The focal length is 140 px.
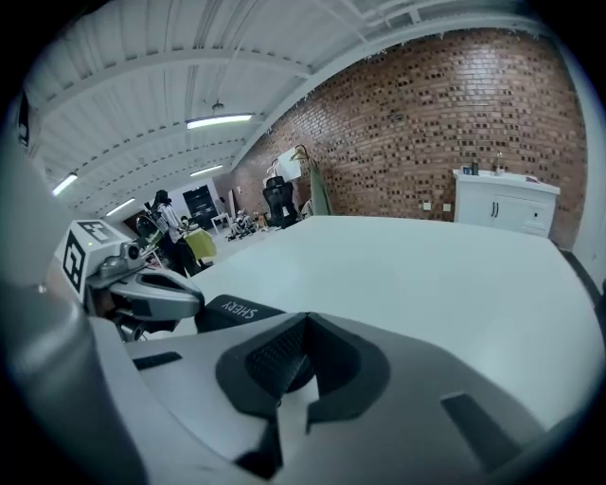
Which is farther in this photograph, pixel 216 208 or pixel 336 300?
pixel 216 208

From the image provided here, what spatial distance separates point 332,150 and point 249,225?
366.0 cm

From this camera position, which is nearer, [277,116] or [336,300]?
[336,300]

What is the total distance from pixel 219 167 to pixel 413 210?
19.931 ft

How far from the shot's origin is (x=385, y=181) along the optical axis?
5.510 feet

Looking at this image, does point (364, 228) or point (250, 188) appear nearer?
point (364, 228)

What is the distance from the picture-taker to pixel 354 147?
1755mm

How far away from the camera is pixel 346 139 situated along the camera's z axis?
1.777 meters

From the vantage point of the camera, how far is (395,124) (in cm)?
123.2

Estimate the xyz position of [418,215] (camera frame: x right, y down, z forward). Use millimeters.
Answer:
(1448, -353, 1548)

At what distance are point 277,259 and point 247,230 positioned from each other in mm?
4283

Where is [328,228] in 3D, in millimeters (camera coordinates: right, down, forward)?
(73, -45, 453)

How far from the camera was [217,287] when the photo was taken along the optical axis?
317 millimetres

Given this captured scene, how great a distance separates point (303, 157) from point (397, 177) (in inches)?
54.33

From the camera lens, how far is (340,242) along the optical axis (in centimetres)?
35.0

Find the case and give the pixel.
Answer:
[242,311]

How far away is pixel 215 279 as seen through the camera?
0.353 meters

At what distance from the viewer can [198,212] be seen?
5152mm
